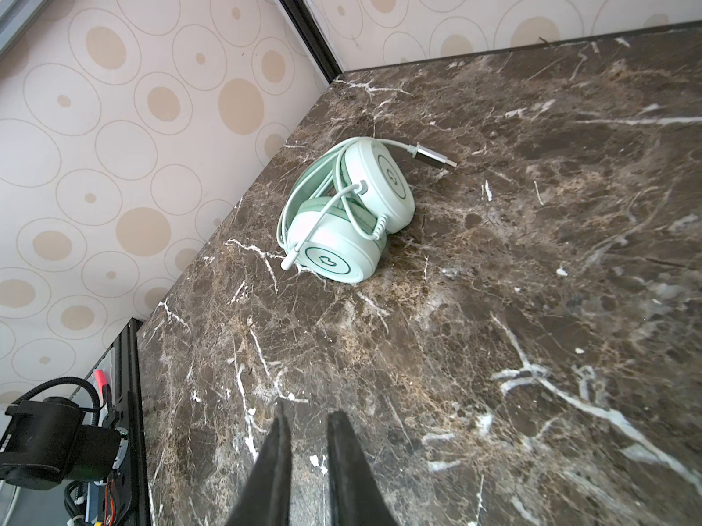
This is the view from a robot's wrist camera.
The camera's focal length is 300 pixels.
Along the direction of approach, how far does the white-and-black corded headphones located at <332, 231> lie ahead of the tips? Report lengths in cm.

19.1 centimetres

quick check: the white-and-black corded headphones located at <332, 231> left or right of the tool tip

right

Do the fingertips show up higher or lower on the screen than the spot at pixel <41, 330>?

lower

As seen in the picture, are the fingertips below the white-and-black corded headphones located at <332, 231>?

yes

